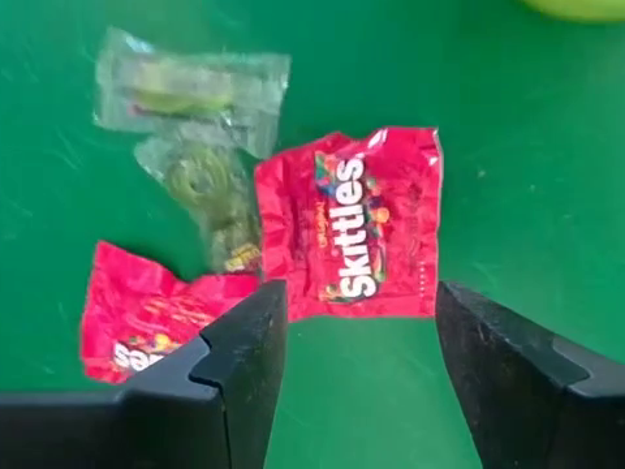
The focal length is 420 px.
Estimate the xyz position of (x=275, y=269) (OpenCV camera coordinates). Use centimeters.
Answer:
(-1.5, 1.4, 17.8)

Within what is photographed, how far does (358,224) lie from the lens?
6.72 inches

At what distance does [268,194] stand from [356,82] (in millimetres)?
57

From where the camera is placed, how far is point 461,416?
0.193m

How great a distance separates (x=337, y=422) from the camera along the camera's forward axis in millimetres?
200

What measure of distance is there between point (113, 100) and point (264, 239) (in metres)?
0.085

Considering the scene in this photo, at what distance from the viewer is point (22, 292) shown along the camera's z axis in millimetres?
203

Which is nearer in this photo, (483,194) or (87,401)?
(87,401)

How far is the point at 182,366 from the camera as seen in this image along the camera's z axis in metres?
0.065

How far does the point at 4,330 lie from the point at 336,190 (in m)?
0.174

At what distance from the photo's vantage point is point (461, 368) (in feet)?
0.296

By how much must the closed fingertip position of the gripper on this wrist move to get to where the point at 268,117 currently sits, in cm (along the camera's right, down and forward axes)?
(-3.2, -6.3, 5.6)

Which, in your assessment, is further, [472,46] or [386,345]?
[386,345]

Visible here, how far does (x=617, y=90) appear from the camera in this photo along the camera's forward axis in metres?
0.159

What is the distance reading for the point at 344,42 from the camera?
0.167 metres

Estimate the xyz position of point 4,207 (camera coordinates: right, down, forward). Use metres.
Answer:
(-0.138, -0.012, 0.196)

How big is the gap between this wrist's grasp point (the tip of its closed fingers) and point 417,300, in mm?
79

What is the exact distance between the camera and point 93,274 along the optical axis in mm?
194

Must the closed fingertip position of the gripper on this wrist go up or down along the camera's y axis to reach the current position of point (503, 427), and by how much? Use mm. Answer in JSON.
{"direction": "down", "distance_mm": 17}

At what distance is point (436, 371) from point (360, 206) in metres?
0.085

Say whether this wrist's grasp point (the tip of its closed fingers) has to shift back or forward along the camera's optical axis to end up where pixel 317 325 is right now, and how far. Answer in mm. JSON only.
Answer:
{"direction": "forward", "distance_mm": 82}

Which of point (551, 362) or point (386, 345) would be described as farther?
point (386, 345)

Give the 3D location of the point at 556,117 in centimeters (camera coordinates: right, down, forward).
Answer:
(9.8, -4.7, 16.4)

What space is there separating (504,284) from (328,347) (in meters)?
0.082

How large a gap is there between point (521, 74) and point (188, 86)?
0.132 meters

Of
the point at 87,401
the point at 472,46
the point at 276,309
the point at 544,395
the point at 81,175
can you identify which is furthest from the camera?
the point at 81,175

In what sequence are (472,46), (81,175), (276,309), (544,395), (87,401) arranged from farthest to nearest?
1. (81,175)
2. (472,46)
3. (276,309)
4. (544,395)
5. (87,401)
